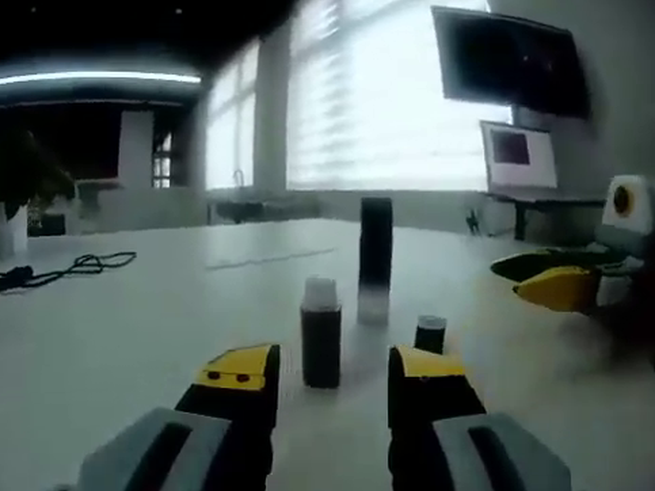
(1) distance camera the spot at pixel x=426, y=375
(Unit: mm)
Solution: 89 mm
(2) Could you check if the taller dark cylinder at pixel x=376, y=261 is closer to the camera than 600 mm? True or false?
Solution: true
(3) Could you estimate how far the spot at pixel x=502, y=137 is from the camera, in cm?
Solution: 81.1 cm
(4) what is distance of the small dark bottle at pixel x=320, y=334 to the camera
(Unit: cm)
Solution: 16.7 cm
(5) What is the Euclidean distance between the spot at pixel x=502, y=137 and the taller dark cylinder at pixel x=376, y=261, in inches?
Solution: 34.3 in
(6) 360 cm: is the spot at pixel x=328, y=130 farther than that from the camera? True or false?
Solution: false
